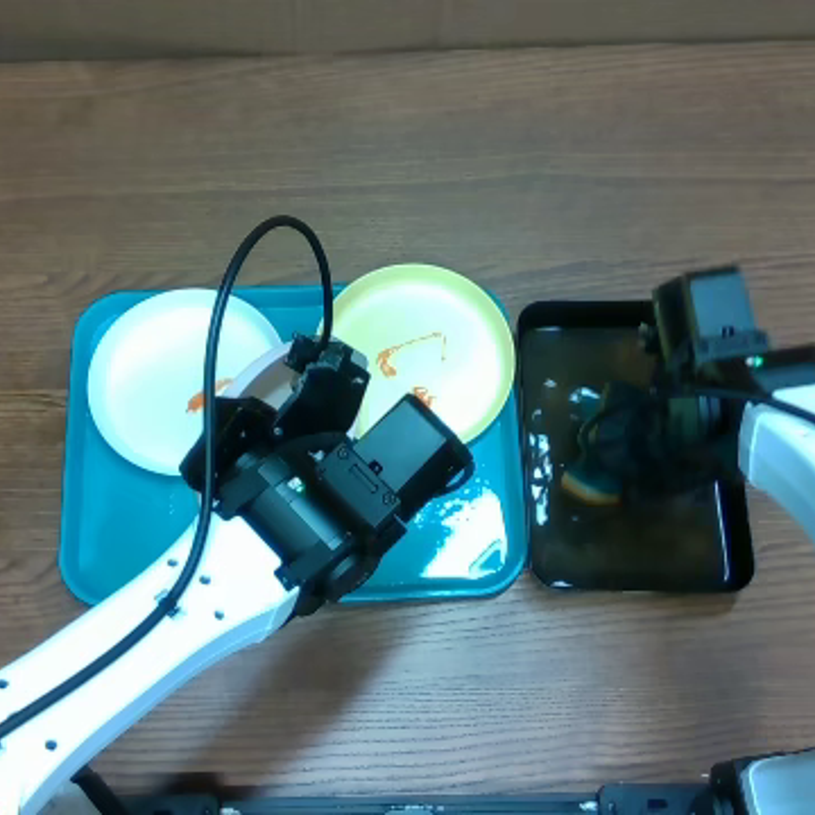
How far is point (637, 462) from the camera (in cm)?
78.2
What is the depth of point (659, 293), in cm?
72.5
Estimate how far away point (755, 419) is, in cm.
58.7
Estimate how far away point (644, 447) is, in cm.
76.4
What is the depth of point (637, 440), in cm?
77.2
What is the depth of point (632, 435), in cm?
78.0
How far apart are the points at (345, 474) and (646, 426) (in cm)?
28.8
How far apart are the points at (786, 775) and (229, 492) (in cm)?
38.6
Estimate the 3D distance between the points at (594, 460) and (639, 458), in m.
0.033
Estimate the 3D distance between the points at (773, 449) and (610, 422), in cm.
21.1
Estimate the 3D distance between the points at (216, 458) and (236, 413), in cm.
3.3
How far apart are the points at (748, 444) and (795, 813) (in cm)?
22.4
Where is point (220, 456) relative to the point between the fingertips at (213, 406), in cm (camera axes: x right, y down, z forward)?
1.6, 3.2, -10.0
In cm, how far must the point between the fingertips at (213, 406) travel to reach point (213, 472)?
10.6
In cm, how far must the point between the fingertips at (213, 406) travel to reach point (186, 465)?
10.6
